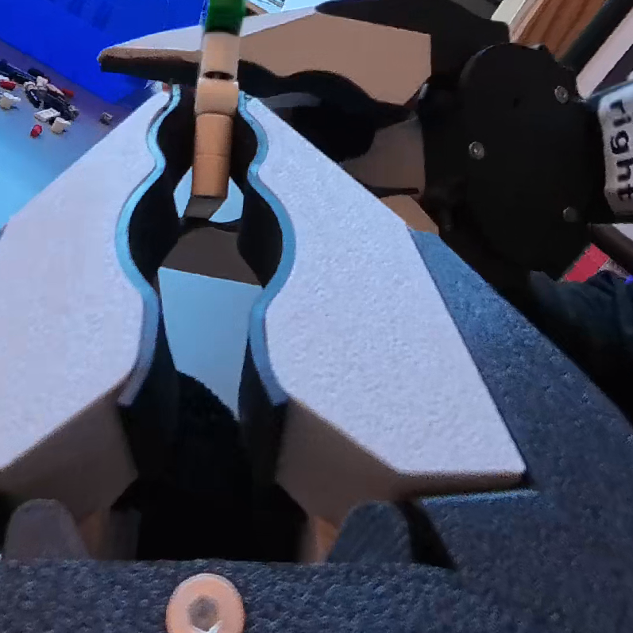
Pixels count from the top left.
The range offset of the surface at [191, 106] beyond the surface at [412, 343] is thirty-seven millimetres.
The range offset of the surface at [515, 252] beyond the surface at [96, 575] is one hundred fifty-nine millimetres.
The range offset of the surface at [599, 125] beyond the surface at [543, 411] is one hundred forty millimetres.
